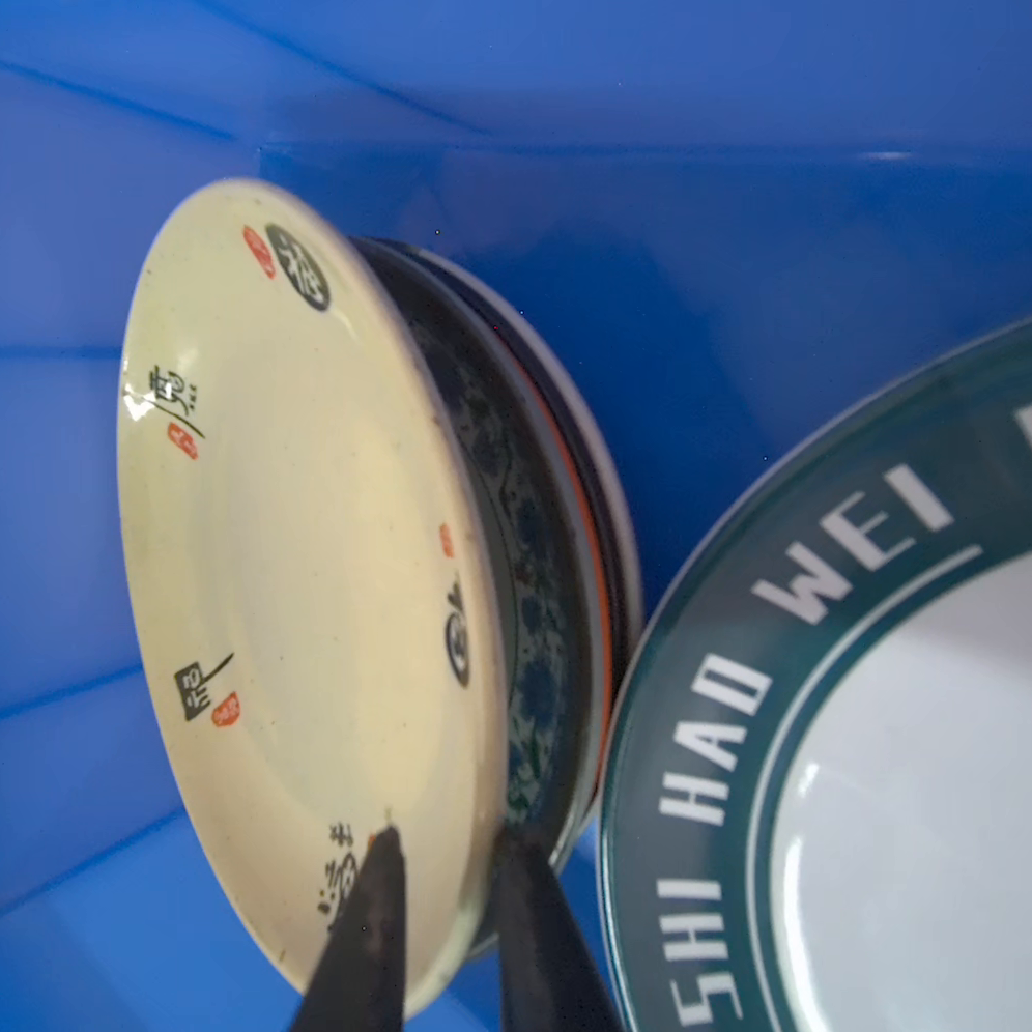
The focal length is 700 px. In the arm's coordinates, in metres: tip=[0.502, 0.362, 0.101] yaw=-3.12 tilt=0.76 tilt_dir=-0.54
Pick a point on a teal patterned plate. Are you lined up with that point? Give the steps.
Teal patterned plate: at (534, 618)
Going straight down, the gripper lands at: (560, 767)
Error right in the picture ~ -0.006 m
Error up in the picture ~ 0.023 m
Picture right, in the arm's axes = (cos(yaw), sin(yaw)) = (cos(-3.12), sin(-3.12)) = (-1.000, -0.022)
Picture up, in the arm's axes = (-sin(yaw), cos(yaw)) = (0.022, -1.000)
Move = error right * picture right + error up * picture up = -0.006 * (-1.000, -0.022) + 0.023 * (0.022, -1.000) = (0.007, -0.023) m
Goal = tip + move = (0.502, 0.362) + (0.007, -0.023) = (0.509, 0.339) m
Length of the move = sqrt(0.007**2 + (-0.023)**2) = 0.024 m
Lined up (within 0.02 m)? 0.024 >= 0.02, so no
